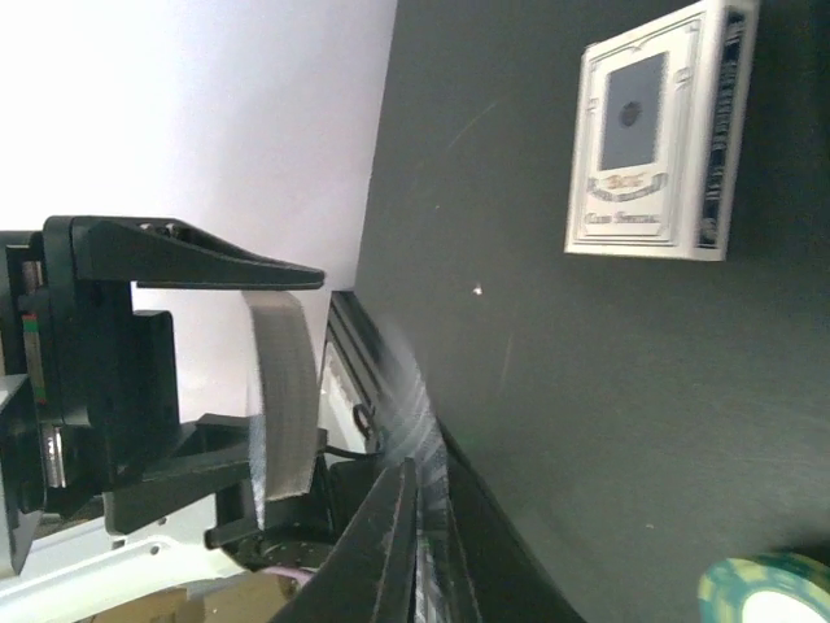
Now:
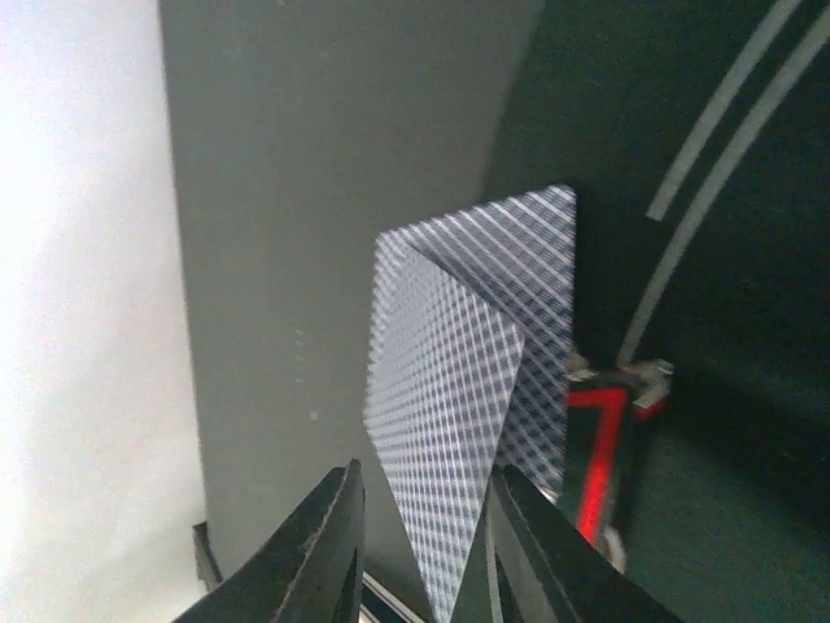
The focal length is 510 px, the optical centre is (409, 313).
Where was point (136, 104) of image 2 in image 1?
out of view
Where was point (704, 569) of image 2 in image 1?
out of view
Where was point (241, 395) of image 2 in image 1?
[474, 22]
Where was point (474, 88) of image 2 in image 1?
out of view
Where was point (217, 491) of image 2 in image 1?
[392, 198]
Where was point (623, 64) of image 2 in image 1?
out of view
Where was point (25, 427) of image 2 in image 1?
[228, 121]
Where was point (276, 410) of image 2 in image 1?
out of view
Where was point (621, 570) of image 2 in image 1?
on the gripper
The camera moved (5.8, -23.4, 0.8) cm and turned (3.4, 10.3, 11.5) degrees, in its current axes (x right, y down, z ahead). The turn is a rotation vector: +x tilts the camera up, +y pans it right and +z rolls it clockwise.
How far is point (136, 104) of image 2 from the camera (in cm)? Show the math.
In image 1: out of view, so can't triangulate
Depth ≈ 46.1 cm
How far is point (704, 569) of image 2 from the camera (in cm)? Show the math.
In image 1: out of view, so can't triangulate
Depth ≈ 9.3 cm
